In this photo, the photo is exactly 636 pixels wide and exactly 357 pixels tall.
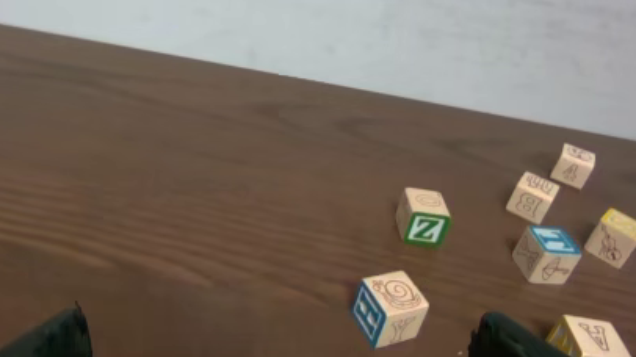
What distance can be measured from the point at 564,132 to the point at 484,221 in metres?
0.26

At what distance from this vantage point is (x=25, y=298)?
0.907 feet

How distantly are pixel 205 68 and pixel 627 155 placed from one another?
1.609 ft

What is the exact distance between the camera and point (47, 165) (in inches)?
14.77

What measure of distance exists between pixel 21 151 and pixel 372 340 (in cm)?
29.9

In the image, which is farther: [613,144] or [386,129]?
[613,144]

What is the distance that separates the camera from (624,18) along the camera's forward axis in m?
0.56

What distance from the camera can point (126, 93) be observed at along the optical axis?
49.0cm

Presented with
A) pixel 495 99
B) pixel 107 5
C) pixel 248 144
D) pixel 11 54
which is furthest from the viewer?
pixel 495 99

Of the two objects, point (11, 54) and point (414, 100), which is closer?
point (11, 54)

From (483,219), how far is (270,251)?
0.625ft

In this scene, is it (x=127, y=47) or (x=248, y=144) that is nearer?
(x=248, y=144)

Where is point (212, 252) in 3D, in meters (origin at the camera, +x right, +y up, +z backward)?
(-0.071, -0.049, -0.338)

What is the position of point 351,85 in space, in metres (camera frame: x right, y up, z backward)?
(0.038, 0.111, -0.602)

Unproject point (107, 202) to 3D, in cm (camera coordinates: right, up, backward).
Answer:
(-15.2, -1.7, -35.7)

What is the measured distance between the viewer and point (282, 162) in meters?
0.45

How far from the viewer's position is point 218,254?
13.30 inches

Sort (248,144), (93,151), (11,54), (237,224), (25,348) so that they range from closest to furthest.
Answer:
(25,348)
(237,224)
(93,151)
(248,144)
(11,54)

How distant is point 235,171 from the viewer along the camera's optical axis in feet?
1.38

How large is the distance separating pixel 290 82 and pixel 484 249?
0.964 ft

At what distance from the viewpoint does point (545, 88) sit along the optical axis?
601 mm

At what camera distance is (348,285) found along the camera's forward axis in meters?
0.34

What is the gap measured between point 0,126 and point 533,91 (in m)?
0.55
